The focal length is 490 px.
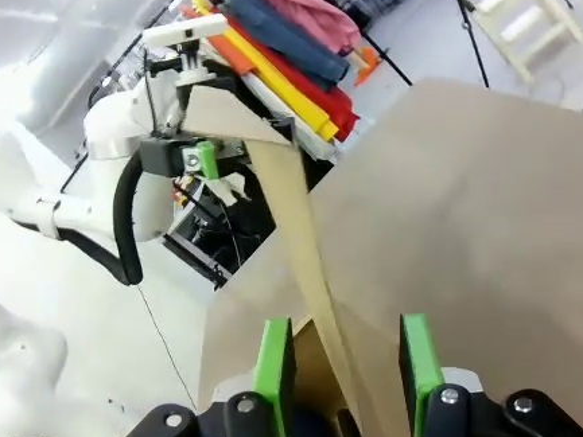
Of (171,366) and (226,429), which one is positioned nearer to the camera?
(226,429)

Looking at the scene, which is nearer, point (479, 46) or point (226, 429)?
point (226, 429)

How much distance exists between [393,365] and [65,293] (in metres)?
1.58

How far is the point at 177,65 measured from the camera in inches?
17.36

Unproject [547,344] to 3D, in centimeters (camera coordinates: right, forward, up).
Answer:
(16.8, 28.6, -8.6)

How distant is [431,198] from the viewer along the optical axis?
1.750ft

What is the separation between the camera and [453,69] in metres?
2.93

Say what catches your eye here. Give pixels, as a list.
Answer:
- lid [299, 237]

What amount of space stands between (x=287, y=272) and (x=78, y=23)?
422.1cm

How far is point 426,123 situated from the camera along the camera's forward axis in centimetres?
67.4

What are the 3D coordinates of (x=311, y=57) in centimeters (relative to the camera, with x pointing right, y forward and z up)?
(6.6, 169.1, 57.9)

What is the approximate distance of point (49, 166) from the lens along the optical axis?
5.906 feet

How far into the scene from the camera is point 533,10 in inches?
91.01

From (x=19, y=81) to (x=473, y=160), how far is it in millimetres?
4244

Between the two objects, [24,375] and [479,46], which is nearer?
[24,375]

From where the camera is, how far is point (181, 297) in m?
1.95

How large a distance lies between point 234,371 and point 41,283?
128.4 cm

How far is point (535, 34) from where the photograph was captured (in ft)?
7.56
